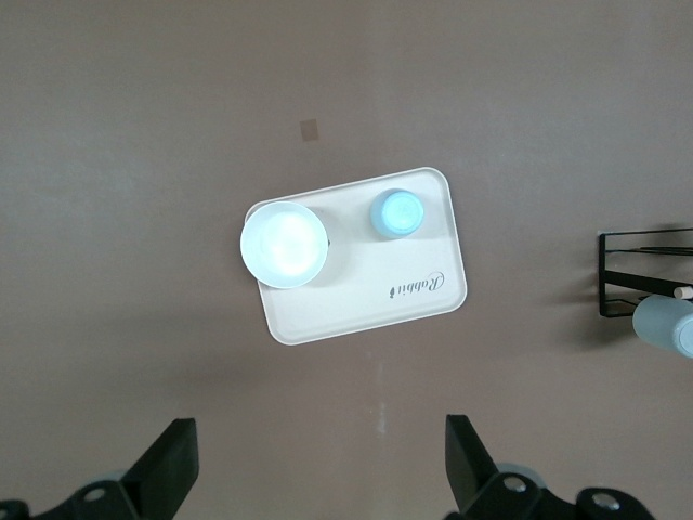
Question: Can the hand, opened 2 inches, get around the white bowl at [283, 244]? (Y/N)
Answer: N

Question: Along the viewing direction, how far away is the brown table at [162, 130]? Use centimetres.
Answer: 60.9 centimetres or so.

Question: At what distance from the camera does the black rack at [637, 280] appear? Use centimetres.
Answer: It's roughly 55.3 centimetres from the lens.

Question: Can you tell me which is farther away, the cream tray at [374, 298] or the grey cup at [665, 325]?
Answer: The more distant is the cream tray.

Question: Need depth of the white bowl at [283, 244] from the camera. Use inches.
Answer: About 24.0 inches from the camera.

